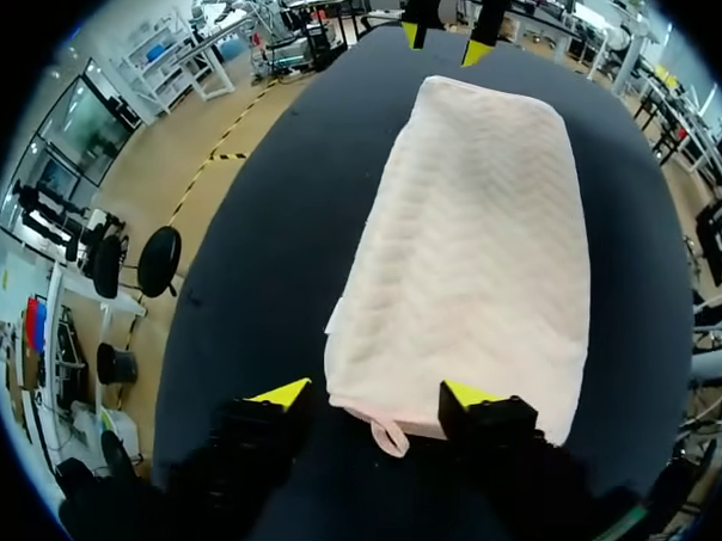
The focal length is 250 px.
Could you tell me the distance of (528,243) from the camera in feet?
0.59

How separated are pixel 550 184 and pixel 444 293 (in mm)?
164

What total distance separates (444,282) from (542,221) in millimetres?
115

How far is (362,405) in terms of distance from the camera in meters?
0.14

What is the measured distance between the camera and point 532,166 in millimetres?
196

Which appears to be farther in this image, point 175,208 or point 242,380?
point 175,208

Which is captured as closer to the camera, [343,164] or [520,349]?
[520,349]

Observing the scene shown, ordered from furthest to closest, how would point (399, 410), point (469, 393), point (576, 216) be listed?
point (576, 216), point (399, 410), point (469, 393)

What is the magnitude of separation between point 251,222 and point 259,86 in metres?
2.33

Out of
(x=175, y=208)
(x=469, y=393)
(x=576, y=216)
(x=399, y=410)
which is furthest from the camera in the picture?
(x=175, y=208)

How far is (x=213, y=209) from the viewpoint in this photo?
1.25m

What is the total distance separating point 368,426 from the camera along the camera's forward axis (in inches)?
6.35

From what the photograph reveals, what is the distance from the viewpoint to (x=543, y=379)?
0.13 meters

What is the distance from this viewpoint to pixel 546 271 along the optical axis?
165 millimetres

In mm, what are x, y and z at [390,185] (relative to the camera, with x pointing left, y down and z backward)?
(-26, -77, -218)

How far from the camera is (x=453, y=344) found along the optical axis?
6.17 inches

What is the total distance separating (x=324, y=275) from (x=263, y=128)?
66.05 inches

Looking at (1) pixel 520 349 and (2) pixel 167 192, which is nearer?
(1) pixel 520 349

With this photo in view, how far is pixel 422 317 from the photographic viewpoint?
6.58 inches

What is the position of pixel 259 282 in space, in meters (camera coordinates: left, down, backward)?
(0.090, 0.010, -0.213)

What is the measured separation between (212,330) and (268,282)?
0.249 feet

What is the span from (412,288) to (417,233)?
48mm

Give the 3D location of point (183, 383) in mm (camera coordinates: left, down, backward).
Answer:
(181, 110, -190)
